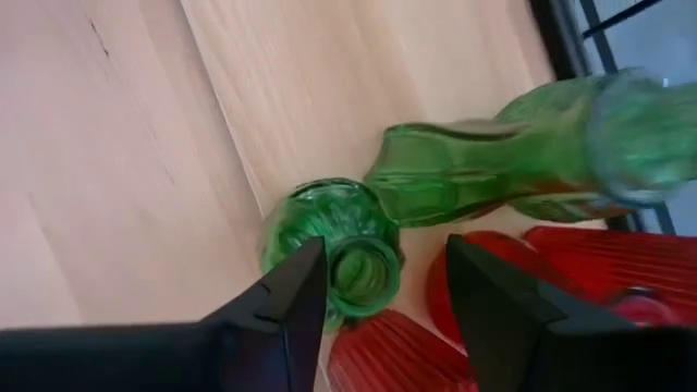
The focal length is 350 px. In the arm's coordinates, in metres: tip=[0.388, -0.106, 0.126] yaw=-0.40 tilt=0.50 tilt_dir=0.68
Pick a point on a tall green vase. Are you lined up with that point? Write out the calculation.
Tall green vase: at (512, 163)
Going straight down, the gripper lands at: (348, 248)
Offset right in the image ≈ 0.058 m
Offset up in the image ≈ 0.033 m
Image right, in the arm's axes = (cos(yaw), sin(yaw)) = (cos(-0.40), sin(-0.40)) = (0.921, -0.389)
Image up, in the arm's axes = (-sin(yaw), cos(yaw)) = (0.389, 0.921)
Move = offset right · image right + offset up · image up = 0.058 · (0.921, -0.389) + 0.033 · (0.389, 0.921) = (0.066, 0.008) m
New position = tip + move = (0.388, -0.106) + (0.066, 0.008) = (0.454, -0.098) m
Length of the move = √(0.066² + 0.008²) = 0.066 m
Lined up (within 0.02 m)? 0.066 ≥ 0.02, so no
